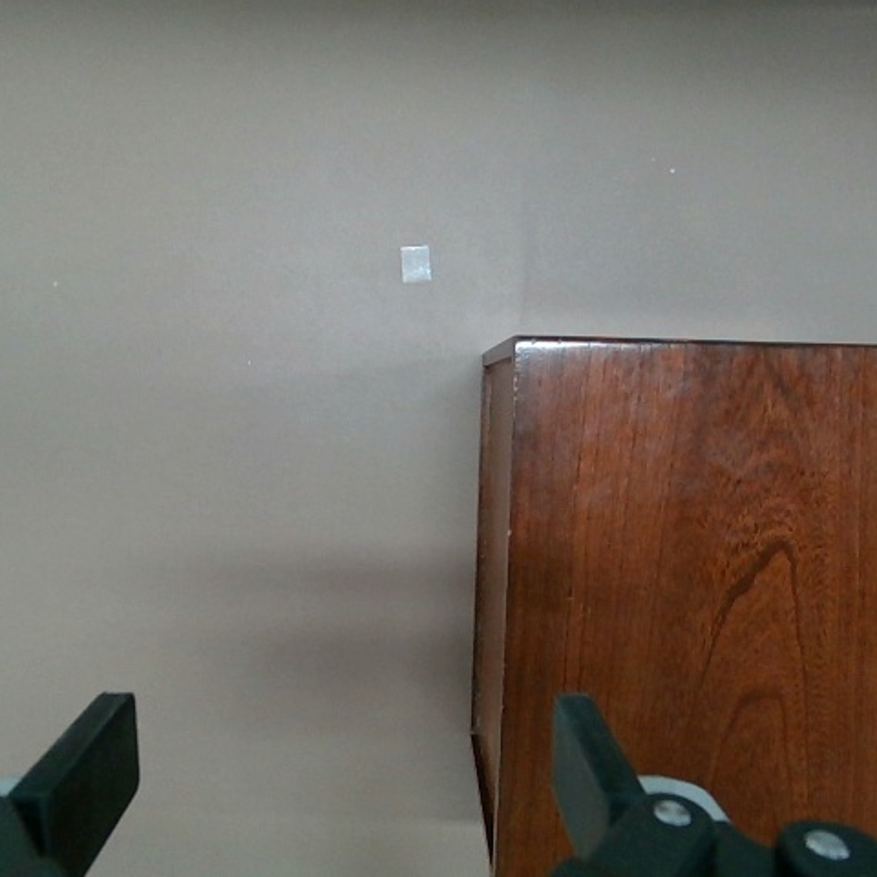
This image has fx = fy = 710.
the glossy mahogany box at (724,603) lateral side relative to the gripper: right
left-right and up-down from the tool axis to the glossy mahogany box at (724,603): 0.204 m right, then 0.050 m down
